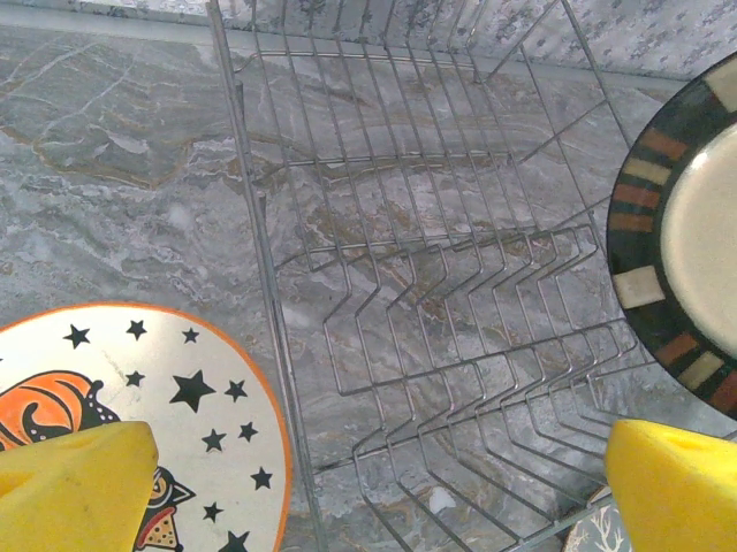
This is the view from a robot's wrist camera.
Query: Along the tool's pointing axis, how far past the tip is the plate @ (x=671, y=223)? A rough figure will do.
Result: 21 centimetres
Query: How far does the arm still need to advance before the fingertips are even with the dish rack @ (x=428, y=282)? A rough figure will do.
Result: 29 centimetres
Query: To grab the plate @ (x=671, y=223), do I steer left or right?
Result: right
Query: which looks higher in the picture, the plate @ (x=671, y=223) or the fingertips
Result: the plate @ (x=671, y=223)
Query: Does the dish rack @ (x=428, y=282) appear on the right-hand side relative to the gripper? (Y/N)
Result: Y
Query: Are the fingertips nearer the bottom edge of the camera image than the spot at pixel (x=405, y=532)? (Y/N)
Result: N
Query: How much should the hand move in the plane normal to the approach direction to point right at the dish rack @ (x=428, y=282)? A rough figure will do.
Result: right: 4 centimetres, down: 10 centimetres
